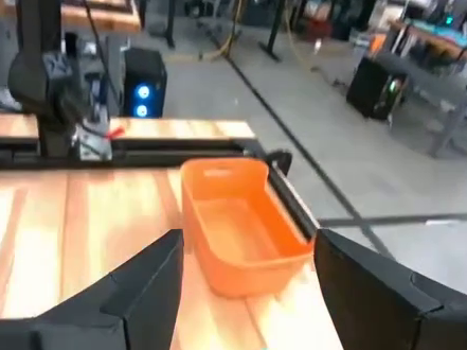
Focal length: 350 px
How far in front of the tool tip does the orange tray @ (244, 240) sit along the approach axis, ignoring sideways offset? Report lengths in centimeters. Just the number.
35.8
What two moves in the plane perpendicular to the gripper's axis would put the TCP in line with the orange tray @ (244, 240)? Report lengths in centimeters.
right: 1.9, down: 19.8
